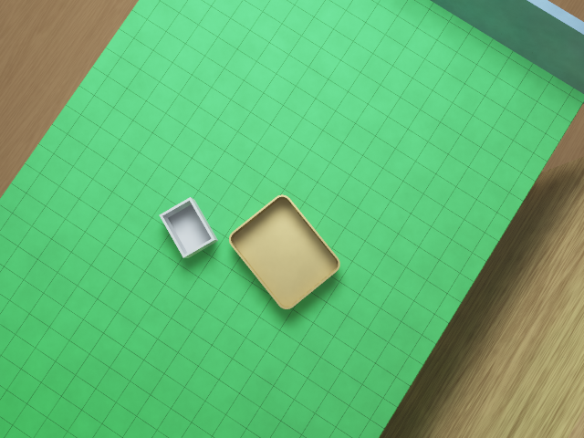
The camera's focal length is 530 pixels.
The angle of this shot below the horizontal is 85 degrees.
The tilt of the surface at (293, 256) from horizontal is 0 degrees.
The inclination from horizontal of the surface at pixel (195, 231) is 0 degrees.
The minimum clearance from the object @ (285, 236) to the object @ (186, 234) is 2.7 centimetres.
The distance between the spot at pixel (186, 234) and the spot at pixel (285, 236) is 19.9 centimetres.
